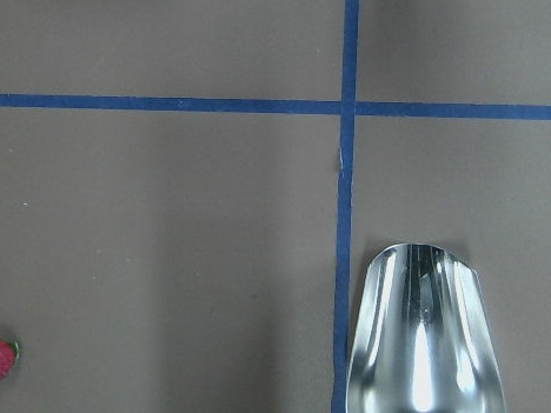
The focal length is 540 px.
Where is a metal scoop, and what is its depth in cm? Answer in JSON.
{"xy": [422, 370], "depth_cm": 35.3}
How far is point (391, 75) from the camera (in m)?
0.388
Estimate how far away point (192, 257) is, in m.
0.399
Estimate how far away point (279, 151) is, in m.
0.395
